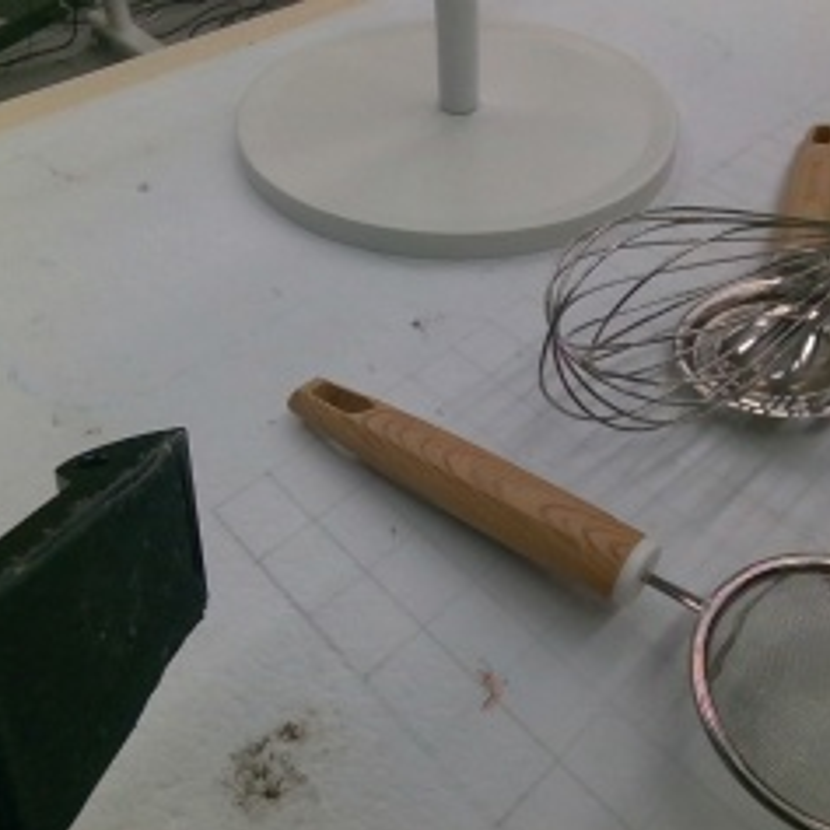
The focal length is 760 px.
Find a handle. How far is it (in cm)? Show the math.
Pixel: (527, 513)
Edge pixels: (454, 514), (487, 452)
Apparent size = sqrt((487 - 454)^2 + (514 - 452)^2) = 70 px
Real size: about 1.9 cm
Depth = focal length * real size / apparent size = 760 * 1.9 / 70 = 20.6 cm
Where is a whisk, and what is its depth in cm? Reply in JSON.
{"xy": [642, 365], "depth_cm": 26.8}
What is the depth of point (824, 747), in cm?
18.4
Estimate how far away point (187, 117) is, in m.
0.38
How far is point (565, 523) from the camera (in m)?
0.20
